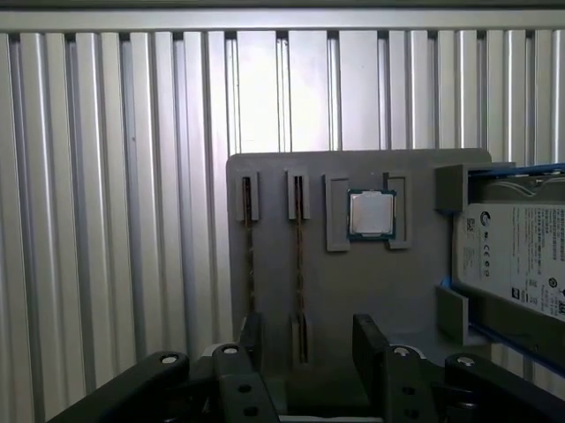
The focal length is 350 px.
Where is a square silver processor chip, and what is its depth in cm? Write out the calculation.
Pixel: (372, 207)
Edges: (371, 190), (371, 236)
Apparent size = 236 - 190 = 46 px
Real size: about 3.3 cm
Distance = focal length * real size / apparent size = 350 * 3.3 / 46 = 25.1 cm
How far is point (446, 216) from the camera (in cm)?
26.8
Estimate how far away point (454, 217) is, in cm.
26.1
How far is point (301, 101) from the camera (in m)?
0.266
